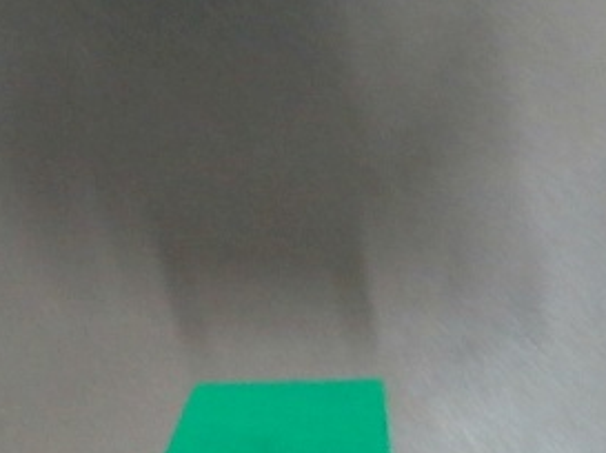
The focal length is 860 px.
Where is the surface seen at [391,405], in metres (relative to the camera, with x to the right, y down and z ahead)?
(0.023, 0.047, 0.223)

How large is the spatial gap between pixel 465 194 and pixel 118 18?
0.097 m

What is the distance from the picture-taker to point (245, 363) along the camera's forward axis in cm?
22.6

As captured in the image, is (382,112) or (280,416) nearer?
(280,416)

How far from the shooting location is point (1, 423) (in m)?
0.236

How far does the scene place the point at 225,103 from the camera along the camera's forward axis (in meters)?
0.218

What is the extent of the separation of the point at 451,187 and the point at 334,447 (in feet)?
0.318

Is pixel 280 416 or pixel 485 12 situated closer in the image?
pixel 280 416

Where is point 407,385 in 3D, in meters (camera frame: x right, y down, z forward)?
(0.027, 0.041, 0.221)

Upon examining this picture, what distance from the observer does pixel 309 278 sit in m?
0.221

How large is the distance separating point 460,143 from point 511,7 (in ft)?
0.114

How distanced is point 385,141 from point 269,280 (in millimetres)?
46

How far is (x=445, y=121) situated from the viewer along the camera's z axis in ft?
0.695

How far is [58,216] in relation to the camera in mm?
227

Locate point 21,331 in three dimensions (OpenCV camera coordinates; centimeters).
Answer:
(-7.5, 2.8, 23.2)

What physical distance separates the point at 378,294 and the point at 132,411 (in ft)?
0.240

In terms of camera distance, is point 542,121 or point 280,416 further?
point 542,121

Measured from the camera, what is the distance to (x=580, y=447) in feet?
0.716

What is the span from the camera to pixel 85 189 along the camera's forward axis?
0.225 metres

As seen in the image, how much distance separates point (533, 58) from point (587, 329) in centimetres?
6.9

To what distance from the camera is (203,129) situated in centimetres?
21.9
